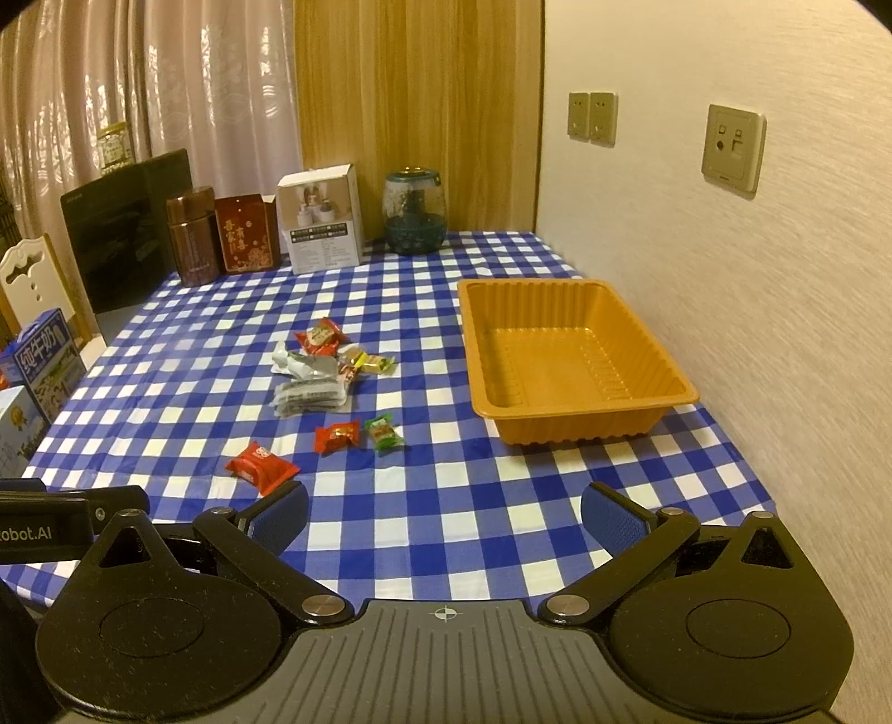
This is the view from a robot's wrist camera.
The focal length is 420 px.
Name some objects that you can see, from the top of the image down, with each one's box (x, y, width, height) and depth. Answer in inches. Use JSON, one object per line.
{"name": "white cardboard box", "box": [277, 164, 88, 110], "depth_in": 27.6}
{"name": "glass jar", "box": [382, 167, 64, 88], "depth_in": 28.7}
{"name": "brown metal canister", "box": [166, 187, 56, 100], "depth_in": 27.0}
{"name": "orange plastic basket", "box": [458, 279, 241, 165], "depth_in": 19.7}
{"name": "red snack packet", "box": [295, 317, 52, 39], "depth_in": 20.3}
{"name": "clear plastic packet", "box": [271, 341, 68, 39], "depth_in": 18.6}
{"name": "clear plastic packet", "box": [272, 375, 75, 43], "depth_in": 16.6}
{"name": "green candy packet", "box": [364, 413, 40, 39], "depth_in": 15.1}
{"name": "red snack packet", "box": [314, 419, 46, 35], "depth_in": 15.1}
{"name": "red snack packet", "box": [225, 442, 75, 54], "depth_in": 13.6}

